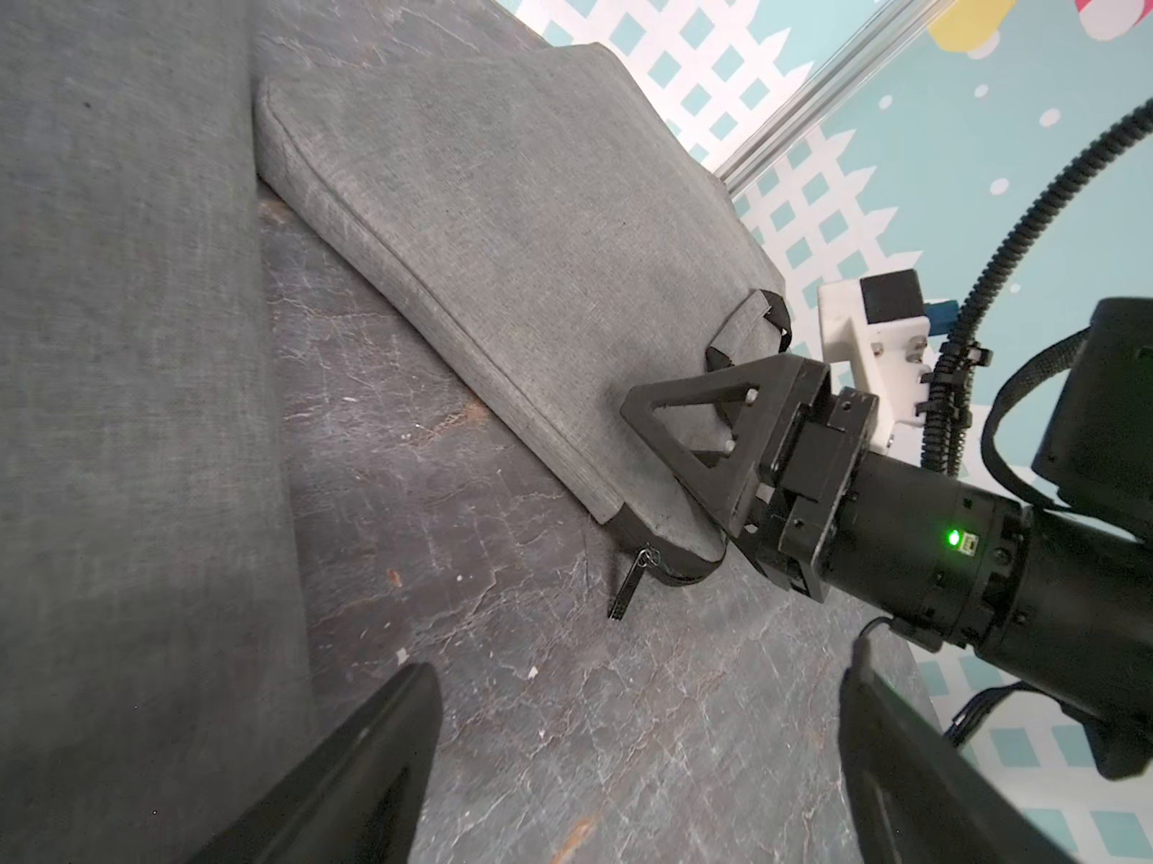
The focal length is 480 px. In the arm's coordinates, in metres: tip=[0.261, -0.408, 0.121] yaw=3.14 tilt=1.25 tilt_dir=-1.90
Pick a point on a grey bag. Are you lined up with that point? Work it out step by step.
Grey bag: pixel (505, 187)
Spot straight below the gripper: (403, 742)
Gap right in the picture: about -0.028 m, ignoring height (the point only appears right of the landing spot because of the viewpoint)
Gap up in the picture: about 0.232 m
Picture right, in the arm's axes = (cos(yaw), sin(yaw)) = (cos(3.14), sin(3.14)) = (-1.000, 0.002)
Picture up, in the arm's axes = (-sin(yaw), cos(yaw)) = (-0.002, -1.000)
Move = gap right * picture right + gap up * picture up = -0.028 * (-1.000, 0.002) + 0.232 * (-0.002, -1.000) = (0.028, -0.232) m
New position = tip + move = (0.261, -0.408) + (0.028, -0.232) = (0.289, -0.640) m
Distance to move = sqrt(0.028^2 + (-0.232)^2) = 0.234 m
Lined up (within 0.02 m)? 0.234 >= 0.02, so no
